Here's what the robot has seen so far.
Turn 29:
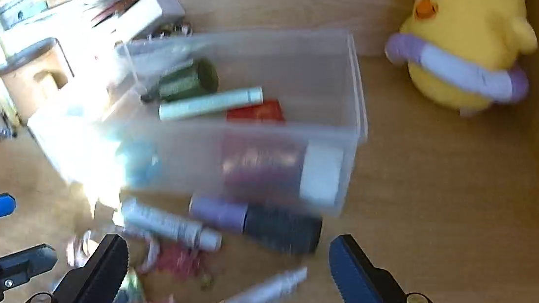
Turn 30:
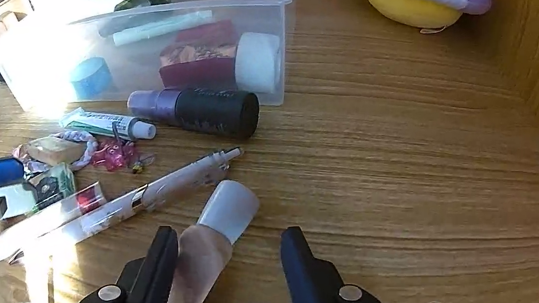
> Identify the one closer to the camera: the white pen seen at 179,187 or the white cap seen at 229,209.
Going with the white cap.
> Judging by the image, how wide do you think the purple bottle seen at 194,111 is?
Best guess: 2.5 cm.
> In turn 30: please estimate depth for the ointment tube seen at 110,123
I'd say 18.7 cm.
